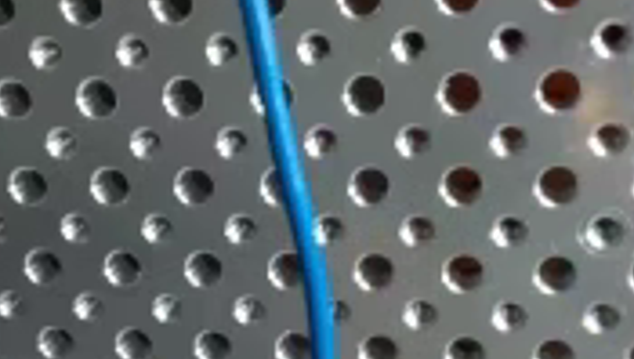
Prompt: From this vantage point, how far off is point (211, 270)?
Response: 257mm.

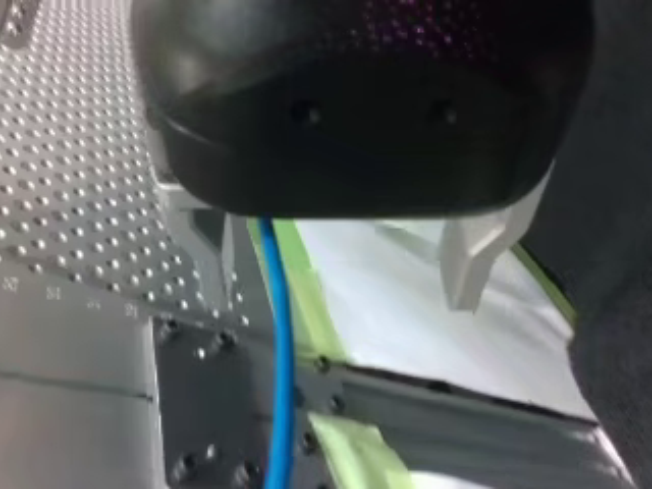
Prompt: From this vantage point, how far off is point (300, 302)?
Response: 419mm.

